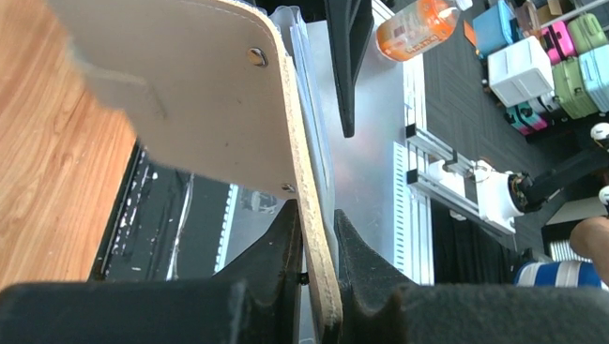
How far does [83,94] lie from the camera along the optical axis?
17.40 inches

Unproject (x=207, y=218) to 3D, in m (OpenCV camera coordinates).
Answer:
(-0.117, 0.057, 0.500)

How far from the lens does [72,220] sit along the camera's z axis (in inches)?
15.89

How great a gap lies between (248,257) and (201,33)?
64mm

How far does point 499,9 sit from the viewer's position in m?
3.89

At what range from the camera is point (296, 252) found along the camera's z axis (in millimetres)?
100

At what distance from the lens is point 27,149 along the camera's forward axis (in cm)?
39.3

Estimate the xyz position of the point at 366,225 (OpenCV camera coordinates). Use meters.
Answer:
(0.107, 0.092, 0.700)

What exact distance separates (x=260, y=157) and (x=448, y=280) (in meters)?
0.90

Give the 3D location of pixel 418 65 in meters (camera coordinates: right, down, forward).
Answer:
(0.286, -0.269, 1.000)

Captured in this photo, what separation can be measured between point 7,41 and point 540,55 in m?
4.14

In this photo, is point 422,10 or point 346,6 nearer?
point 346,6

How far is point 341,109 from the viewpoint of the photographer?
6.23 inches

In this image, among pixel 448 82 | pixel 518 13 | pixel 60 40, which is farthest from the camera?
pixel 518 13

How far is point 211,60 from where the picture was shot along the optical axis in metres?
0.12

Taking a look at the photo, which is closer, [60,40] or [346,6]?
[346,6]

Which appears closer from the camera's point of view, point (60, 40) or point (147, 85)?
point (147, 85)

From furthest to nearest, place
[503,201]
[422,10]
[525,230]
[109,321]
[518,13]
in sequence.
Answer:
[518,13]
[525,230]
[503,201]
[422,10]
[109,321]

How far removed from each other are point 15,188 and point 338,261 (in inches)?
15.60

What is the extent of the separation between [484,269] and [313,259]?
41.65 inches

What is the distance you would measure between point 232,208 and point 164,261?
0.357ft

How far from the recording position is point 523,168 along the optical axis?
3889mm

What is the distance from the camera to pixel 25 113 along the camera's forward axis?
39.9 cm
